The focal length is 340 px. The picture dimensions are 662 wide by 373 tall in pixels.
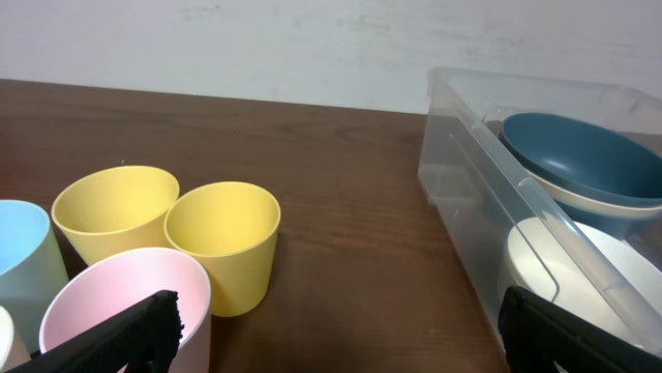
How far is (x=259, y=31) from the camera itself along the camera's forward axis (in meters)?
0.533

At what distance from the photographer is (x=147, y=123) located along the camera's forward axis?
1.615 ft

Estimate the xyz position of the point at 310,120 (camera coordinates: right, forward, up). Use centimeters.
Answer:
(-3.8, 55.4, 10.9)

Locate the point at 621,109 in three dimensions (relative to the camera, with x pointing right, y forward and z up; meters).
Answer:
(0.360, 0.416, 0.098)

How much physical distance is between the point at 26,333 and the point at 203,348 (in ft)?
0.385

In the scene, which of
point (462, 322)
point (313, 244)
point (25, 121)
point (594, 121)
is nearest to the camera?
point (462, 322)

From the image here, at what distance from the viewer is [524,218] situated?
21.9 cm

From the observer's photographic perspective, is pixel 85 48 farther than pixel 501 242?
Yes

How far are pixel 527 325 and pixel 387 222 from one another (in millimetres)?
300

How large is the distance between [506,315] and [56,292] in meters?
0.265

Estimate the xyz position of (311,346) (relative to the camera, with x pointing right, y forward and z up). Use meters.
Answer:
(-0.016, 0.251, -0.119)

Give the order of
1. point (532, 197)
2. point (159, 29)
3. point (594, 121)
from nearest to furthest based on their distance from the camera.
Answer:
point (532, 197), point (594, 121), point (159, 29)

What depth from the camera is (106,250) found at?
8.42 inches

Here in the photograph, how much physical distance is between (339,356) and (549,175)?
0.243 m

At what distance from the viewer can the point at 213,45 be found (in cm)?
54.3

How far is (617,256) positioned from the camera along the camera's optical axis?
274mm

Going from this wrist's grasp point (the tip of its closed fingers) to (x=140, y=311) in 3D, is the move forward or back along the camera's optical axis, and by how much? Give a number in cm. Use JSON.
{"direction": "back", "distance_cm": 1.7}

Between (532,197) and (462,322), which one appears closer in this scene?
(532,197)

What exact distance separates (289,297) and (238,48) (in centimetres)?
43.1

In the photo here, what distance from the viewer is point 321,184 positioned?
1.362 feet

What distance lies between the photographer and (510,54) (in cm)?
56.4

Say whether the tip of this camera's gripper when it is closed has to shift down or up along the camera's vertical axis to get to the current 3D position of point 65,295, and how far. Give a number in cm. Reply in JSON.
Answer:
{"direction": "down", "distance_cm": 2.4}

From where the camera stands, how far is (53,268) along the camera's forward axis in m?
0.213

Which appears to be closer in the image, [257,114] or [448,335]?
[448,335]

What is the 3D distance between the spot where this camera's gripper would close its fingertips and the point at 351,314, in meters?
0.195

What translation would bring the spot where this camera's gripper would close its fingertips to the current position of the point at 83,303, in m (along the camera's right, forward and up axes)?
(-0.138, 0.089, -0.030)

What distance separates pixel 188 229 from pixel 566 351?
0.242 metres
